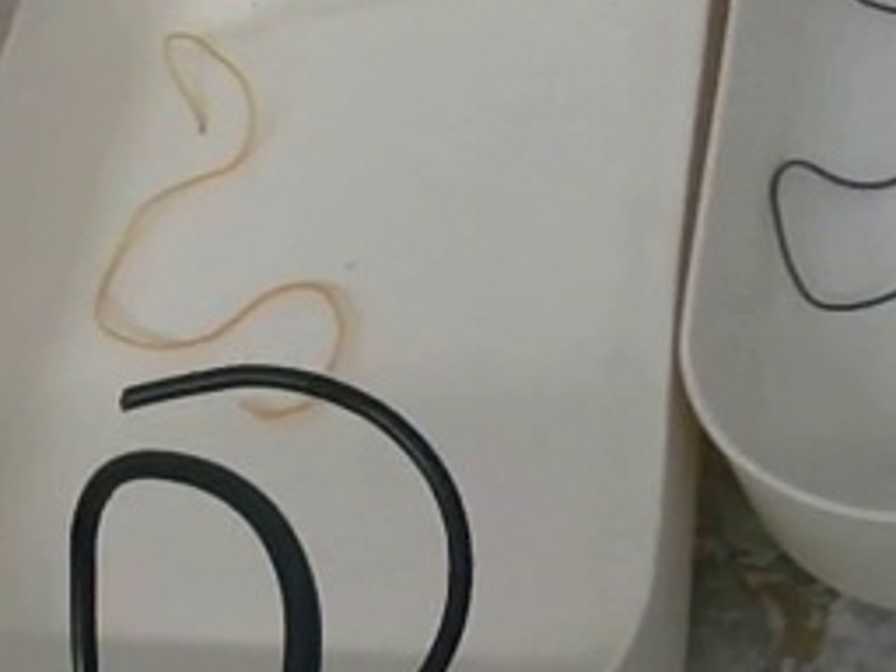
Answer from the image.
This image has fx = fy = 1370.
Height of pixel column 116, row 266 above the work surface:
0 cm
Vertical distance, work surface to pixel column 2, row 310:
4 cm
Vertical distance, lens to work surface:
36 cm
